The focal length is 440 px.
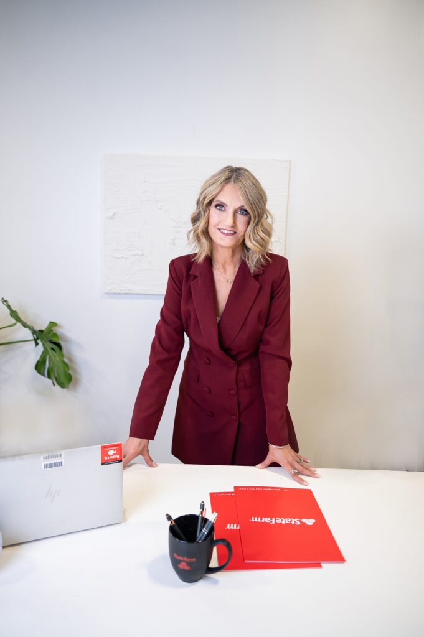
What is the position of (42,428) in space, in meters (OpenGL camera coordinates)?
(-1.11, -0.72, -2.85)

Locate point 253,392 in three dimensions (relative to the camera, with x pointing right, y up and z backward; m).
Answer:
(0.17, -0.30, -1.76)

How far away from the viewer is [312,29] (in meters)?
2.44

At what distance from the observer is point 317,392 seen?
2.82 meters

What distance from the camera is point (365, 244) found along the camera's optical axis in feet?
8.71

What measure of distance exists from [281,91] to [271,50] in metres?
0.22

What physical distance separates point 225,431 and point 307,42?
85.5 inches

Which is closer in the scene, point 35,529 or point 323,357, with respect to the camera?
point 35,529

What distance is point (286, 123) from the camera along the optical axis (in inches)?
99.8

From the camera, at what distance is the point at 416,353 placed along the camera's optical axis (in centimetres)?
279

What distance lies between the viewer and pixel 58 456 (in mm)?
1055

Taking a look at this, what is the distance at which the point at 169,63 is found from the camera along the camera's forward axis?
8.10ft

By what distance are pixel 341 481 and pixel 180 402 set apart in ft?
2.56

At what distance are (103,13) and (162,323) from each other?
1899mm

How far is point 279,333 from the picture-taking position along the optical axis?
1.67 metres

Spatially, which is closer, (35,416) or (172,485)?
(172,485)

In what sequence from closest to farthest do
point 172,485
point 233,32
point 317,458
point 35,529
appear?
point 35,529, point 172,485, point 233,32, point 317,458

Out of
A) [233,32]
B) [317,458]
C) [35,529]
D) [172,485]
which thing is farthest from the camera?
[317,458]

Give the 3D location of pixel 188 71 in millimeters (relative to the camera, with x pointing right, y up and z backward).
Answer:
(-131, 1401, -2477)

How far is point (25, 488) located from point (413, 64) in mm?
2838

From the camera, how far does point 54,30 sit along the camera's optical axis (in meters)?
2.43

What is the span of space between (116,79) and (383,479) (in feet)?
7.97
